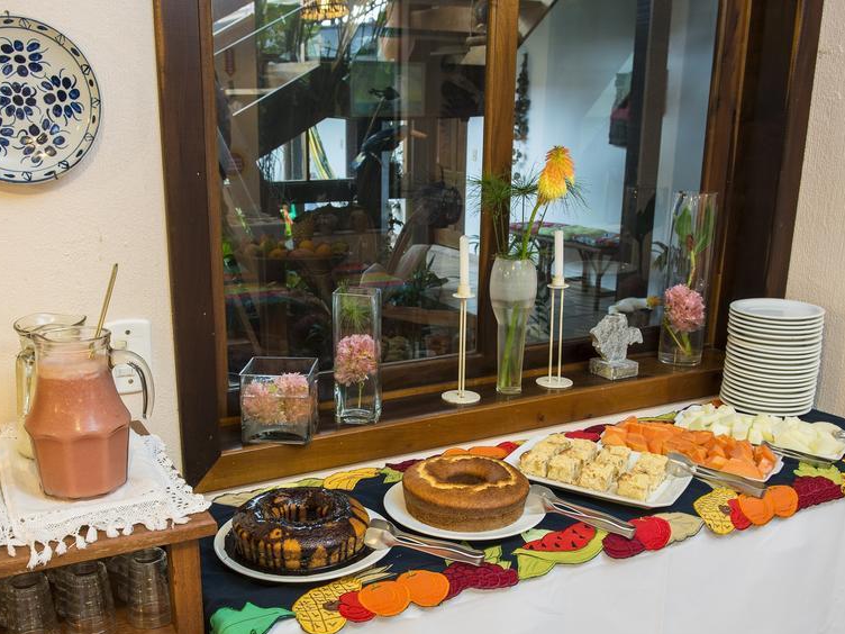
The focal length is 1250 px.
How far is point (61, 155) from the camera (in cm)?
185.1
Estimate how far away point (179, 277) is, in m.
1.994
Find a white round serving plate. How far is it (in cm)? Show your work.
Position in the image: (293, 579)
Endpoints: (217, 556), (381, 559)
Apparent size = sqrt((381 - 217)^2 + (559 - 556)^2) = 164 px
Physical size ≈ 24.4 cm
Depth = focal length * physical size / apparent size = 1250 * 24.4 / 164 = 186.0 cm
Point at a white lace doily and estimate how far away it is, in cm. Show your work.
Position in the image: (93, 516)
Endpoints: (6, 505), (206, 499)
Apparent size = sqrt((206 - 6)^2 + (505 - 499)^2) = 200 px
Physical size ≈ 27.0 cm
Depth = focal length * physical size / apparent size = 1250 * 27.0 / 200 = 168.8 cm
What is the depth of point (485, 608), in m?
1.882
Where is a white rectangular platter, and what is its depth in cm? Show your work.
Position in the image: (648, 503)
Endpoints: (506, 460), (679, 496)
Apparent size = sqrt((679 - 506)^2 + (496 - 460)^2) = 177 px
Physical size ≈ 30.4 cm
Depth = focal length * physical size / apparent size = 1250 * 30.4 / 177 = 214.7 cm
